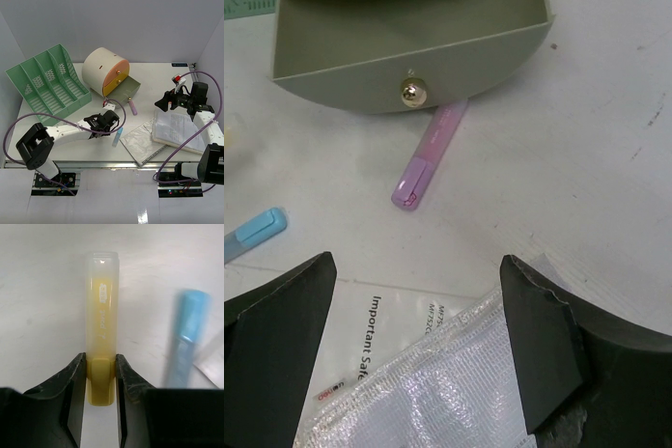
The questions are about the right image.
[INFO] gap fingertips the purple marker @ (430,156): 19.9 centimeters
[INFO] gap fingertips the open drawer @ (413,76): 19.5 centimeters
